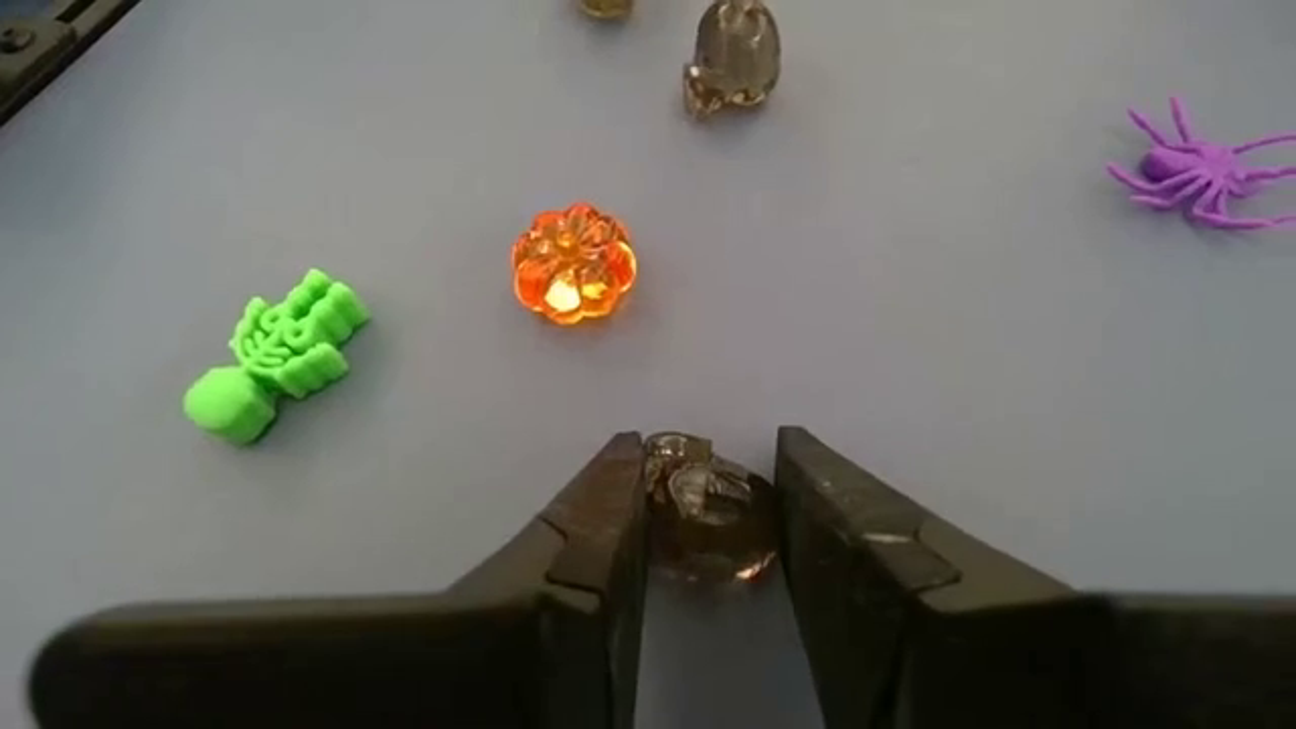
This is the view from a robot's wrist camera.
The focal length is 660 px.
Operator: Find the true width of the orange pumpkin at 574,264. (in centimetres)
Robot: 2.3 centimetres.
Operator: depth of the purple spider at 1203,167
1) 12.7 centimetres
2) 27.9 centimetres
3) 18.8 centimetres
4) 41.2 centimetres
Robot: 1) 12.7 centimetres
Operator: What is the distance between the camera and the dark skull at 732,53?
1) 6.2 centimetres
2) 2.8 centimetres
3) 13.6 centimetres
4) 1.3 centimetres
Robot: 3) 13.6 centimetres
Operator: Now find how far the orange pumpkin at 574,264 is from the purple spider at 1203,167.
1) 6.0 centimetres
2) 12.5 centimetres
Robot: 2) 12.5 centimetres
